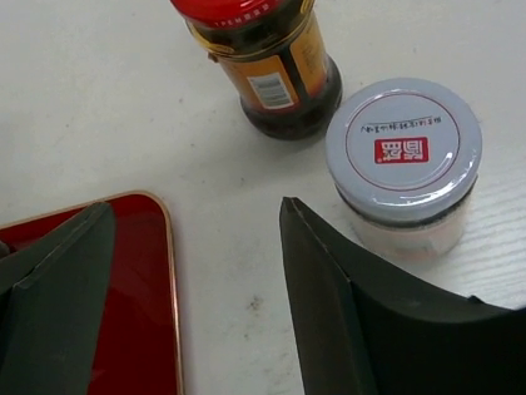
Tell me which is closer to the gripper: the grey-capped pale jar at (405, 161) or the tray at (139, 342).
grey-capped pale jar

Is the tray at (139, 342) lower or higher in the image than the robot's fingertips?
lower

